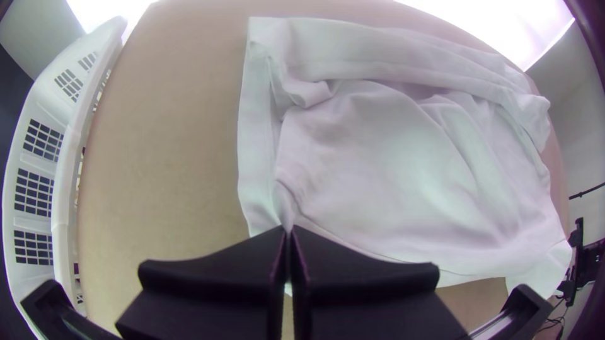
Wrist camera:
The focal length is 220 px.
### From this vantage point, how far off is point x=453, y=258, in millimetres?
151 millimetres

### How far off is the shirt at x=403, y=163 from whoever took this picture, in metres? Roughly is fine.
0.18 metres

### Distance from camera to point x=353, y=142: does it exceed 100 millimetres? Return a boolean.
True

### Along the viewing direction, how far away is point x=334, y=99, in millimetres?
186 millimetres

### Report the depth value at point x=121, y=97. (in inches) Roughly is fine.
7 inches

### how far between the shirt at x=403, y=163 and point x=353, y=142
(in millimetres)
52 millimetres

